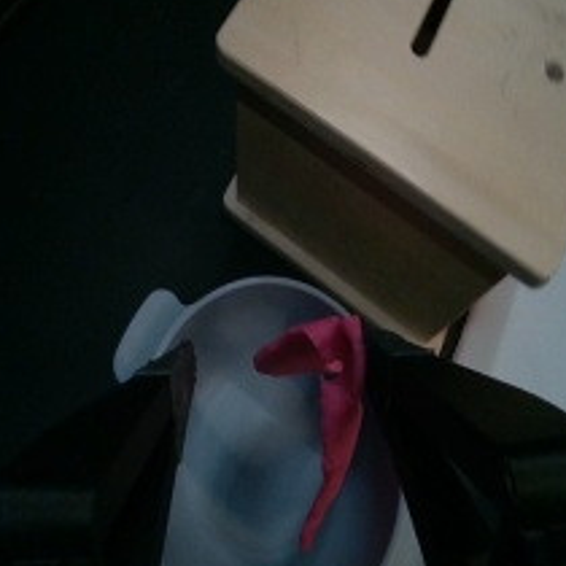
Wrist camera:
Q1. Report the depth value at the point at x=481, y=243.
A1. 188 mm

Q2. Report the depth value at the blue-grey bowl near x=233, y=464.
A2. 261 mm

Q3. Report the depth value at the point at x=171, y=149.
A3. 328 mm

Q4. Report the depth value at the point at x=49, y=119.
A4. 334 mm

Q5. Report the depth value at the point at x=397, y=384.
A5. 118 mm

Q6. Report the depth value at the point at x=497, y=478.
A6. 77 mm

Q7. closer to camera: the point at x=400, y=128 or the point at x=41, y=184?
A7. the point at x=400, y=128

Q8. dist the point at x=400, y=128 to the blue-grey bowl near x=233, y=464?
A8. 175 mm

